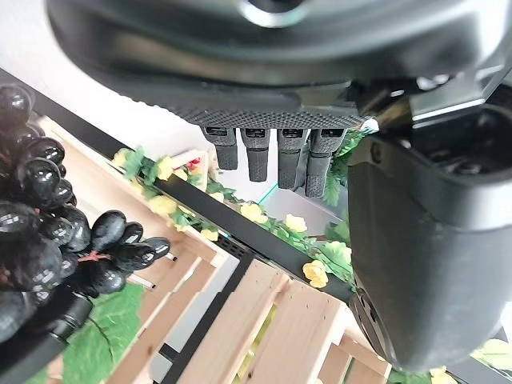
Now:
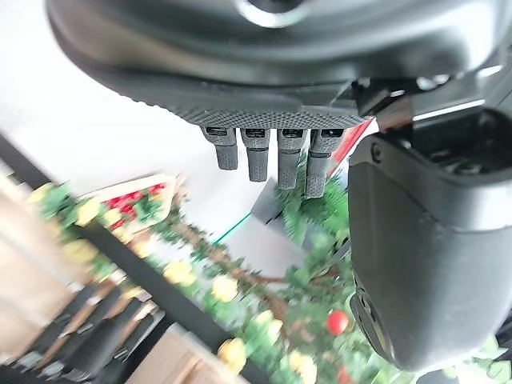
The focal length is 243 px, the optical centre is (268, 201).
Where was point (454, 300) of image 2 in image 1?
on the gripper
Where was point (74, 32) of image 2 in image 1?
on the gripper
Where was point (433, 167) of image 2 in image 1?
on the gripper
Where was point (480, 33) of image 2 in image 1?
on the gripper
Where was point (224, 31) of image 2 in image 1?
on the gripper
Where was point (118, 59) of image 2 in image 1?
on the gripper
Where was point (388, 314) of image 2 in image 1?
on the gripper
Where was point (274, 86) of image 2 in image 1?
on the gripper
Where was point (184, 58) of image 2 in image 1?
on the gripper
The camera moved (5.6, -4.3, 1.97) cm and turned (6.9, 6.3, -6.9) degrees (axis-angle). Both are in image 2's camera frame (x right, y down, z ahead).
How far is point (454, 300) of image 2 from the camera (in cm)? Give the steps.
Same point in image 1: it moves with the camera, so can't triangulate
Depth by eye ≈ 6.2 cm
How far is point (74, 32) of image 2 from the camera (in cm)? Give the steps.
Same point in image 1: it moves with the camera, so can't triangulate
Depth by eye ≈ 4.7 cm
